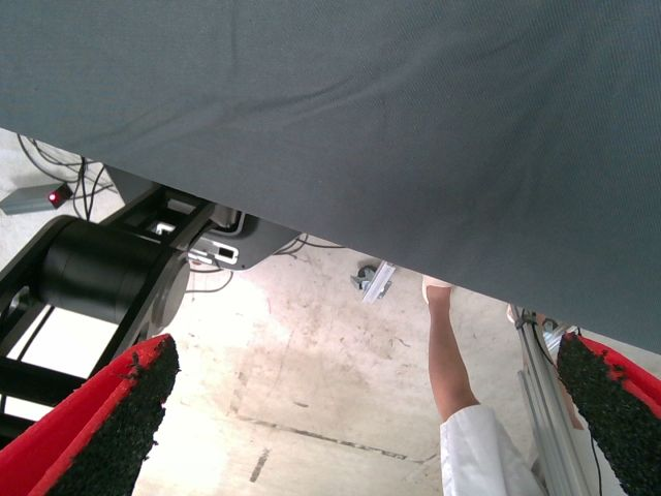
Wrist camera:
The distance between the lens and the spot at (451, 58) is 0.178 meters.
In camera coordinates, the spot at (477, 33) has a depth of 0.170 meters.
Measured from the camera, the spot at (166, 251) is 0.534 meters away.
